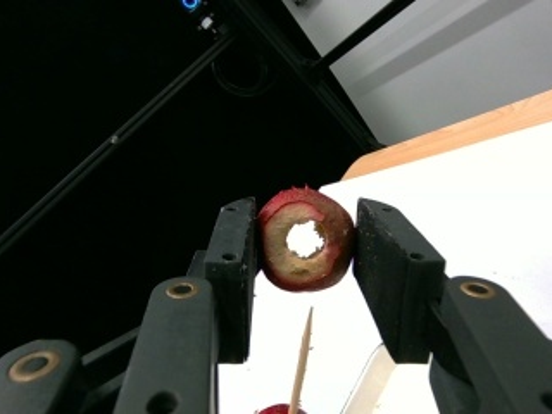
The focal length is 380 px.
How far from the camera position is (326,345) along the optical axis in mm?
344

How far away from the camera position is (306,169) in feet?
5.30

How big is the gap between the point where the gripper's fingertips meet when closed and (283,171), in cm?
145.5

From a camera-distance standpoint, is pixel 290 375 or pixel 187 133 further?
pixel 187 133

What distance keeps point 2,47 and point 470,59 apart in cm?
160.6

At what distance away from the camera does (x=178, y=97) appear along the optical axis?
1.37 metres

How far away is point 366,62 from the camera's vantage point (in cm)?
168.9

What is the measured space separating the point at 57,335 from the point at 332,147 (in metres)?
1.27

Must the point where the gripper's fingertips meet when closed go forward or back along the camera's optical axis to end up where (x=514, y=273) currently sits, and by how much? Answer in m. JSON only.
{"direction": "forward", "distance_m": 0.142}

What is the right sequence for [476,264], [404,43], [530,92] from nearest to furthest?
[476,264] < [530,92] < [404,43]

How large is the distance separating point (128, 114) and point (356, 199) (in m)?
1.02

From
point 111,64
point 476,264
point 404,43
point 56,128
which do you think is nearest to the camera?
point 476,264

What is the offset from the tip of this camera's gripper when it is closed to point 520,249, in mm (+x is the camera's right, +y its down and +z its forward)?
(165, 22, 153)

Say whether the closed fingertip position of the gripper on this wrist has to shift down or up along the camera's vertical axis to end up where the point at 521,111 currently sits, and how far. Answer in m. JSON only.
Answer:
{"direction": "up", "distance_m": 0.116}

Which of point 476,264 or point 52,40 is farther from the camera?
point 52,40

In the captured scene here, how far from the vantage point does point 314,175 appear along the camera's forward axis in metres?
1.63

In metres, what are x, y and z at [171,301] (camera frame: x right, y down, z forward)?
(-0.019, 0.017, 0.068)

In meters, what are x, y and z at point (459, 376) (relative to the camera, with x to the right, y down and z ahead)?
(0.032, 0.029, 0.064)

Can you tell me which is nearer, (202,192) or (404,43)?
(202,192)

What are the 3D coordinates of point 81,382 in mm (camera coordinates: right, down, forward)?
(-30, 27, 58)

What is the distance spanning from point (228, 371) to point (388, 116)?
162.2 cm

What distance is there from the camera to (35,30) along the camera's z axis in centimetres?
115.6

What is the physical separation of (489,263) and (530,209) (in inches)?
2.13

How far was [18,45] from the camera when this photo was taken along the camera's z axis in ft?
3.71

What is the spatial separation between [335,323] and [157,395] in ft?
1.08

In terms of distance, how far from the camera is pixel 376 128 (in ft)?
6.18

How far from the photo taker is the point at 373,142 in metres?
1.74
